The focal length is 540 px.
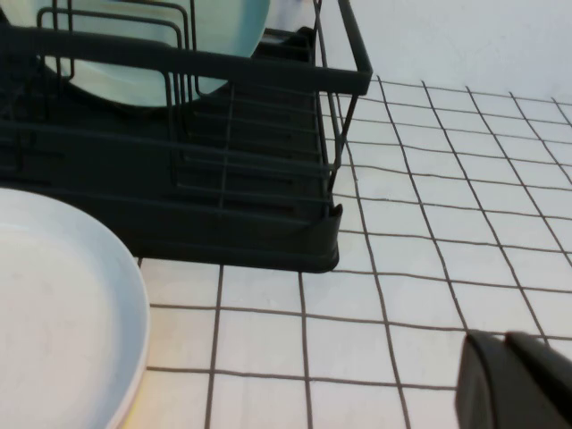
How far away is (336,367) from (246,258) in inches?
3.53

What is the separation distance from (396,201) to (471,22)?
0.243 metres

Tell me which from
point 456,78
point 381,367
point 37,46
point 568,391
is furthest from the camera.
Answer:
point 456,78

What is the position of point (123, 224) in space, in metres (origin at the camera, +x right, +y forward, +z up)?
(-0.097, 0.337, -0.003)

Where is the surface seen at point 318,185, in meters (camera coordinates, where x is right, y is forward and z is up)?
(0.030, 0.406, 0.027)

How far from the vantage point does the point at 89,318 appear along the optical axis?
27.3 centimetres

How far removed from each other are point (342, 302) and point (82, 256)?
0.156 m

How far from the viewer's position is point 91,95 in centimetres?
44.2

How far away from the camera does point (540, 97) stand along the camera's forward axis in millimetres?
611

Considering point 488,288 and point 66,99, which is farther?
point 66,99

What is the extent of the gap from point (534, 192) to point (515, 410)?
433 mm

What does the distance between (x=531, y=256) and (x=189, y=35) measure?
0.314 m

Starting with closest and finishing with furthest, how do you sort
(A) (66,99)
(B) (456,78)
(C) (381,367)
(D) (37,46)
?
(D) (37,46) → (C) (381,367) → (A) (66,99) → (B) (456,78)

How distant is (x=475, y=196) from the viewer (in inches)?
17.82

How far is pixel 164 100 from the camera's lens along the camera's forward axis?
43.9 cm

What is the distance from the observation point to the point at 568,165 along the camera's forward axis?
512mm

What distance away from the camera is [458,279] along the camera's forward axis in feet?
1.234

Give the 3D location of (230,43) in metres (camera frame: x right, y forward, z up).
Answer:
(-0.039, 0.439, 0.144)

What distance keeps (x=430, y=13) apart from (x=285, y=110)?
7.41 inches

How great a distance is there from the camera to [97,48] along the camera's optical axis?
0.256m

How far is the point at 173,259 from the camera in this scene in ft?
1.119

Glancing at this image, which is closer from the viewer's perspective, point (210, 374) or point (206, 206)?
point (210, 374)

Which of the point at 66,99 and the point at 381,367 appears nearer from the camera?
the point at 381,367
